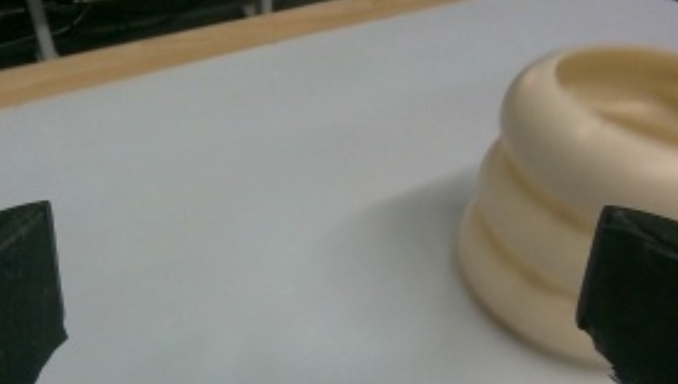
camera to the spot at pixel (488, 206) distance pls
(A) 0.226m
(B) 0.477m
A
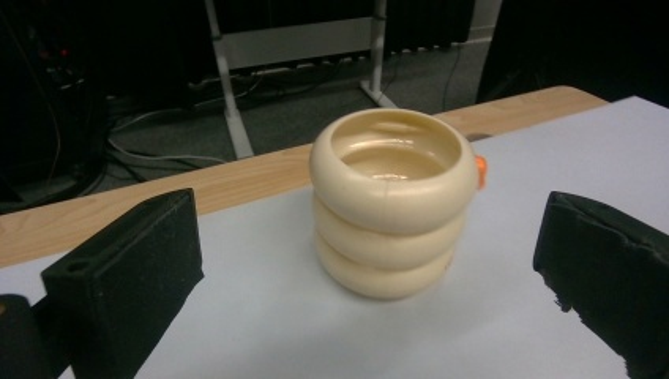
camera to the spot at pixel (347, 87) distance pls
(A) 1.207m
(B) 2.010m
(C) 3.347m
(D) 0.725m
B
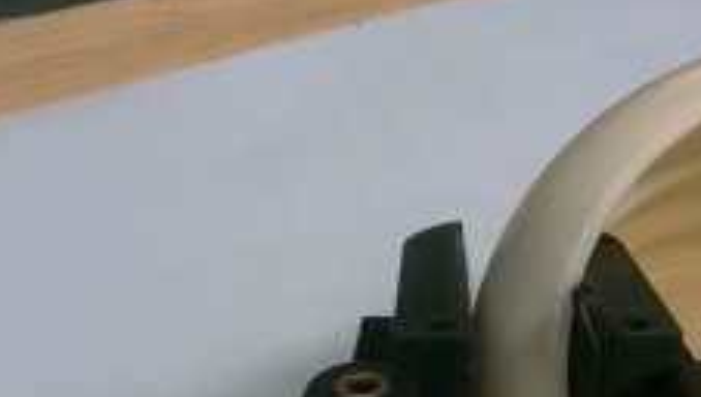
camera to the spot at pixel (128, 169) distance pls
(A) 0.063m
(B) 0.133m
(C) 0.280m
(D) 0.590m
C
